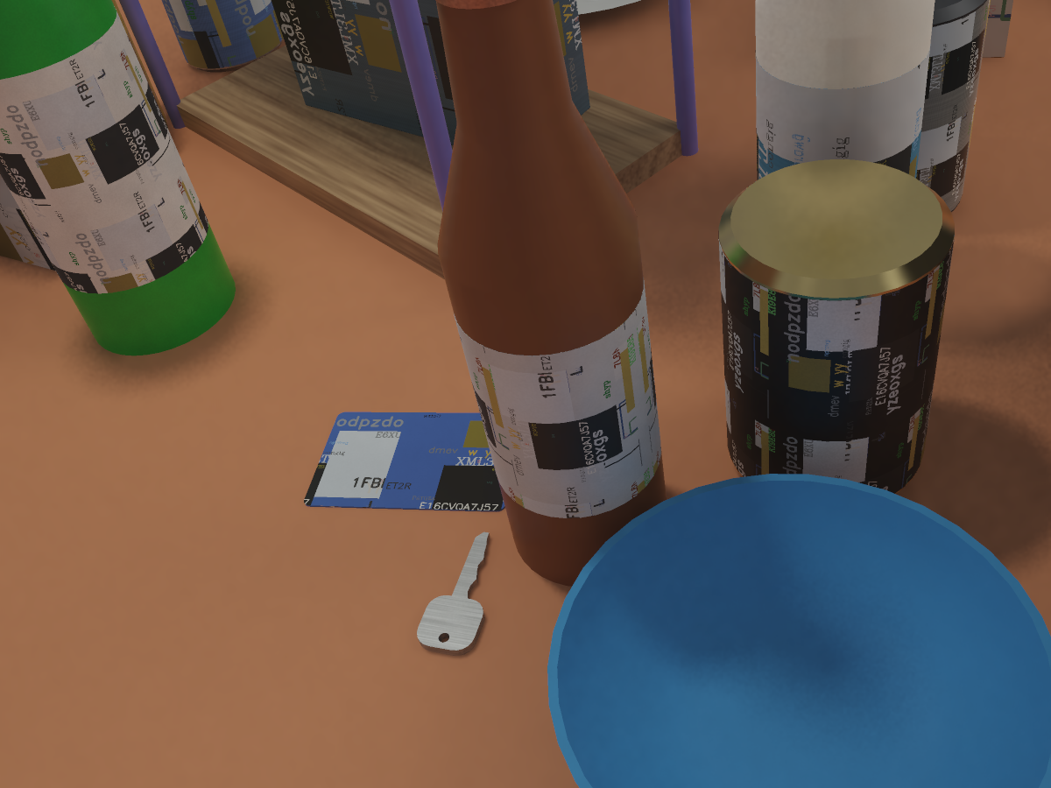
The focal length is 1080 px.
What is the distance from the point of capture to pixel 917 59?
1.275 feet

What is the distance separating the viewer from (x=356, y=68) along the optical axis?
61.2 cm

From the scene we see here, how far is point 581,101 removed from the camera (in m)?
0.600

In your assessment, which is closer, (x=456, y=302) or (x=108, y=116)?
(x=456, y=302)

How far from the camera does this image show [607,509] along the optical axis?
0.365 metres

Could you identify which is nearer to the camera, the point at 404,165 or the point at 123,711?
the point at 123,711

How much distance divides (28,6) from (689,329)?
0.989 ft

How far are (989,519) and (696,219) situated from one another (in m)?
0.221

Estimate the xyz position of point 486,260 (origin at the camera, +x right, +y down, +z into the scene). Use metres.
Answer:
(-0.011, -0.037, 0.299)

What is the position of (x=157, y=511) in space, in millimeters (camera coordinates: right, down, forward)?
(-156, 50, 456)

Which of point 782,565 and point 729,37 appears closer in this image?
point 782,565

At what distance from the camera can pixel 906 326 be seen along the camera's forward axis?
338 mm

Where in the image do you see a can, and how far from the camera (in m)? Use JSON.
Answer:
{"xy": [833, 320], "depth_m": 0.332}

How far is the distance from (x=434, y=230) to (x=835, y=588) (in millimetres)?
280

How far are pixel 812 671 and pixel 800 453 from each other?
74 mm

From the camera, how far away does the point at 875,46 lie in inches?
14.81

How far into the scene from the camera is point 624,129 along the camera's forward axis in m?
0.588

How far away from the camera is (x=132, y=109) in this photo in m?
0.470
